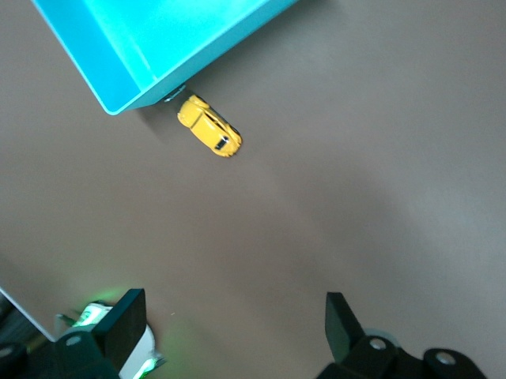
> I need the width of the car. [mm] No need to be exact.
Looks like 45 millimetres.
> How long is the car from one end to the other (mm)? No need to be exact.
I make the car about 109 millimetres.
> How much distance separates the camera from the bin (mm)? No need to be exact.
About 464 millimetres from the camera.
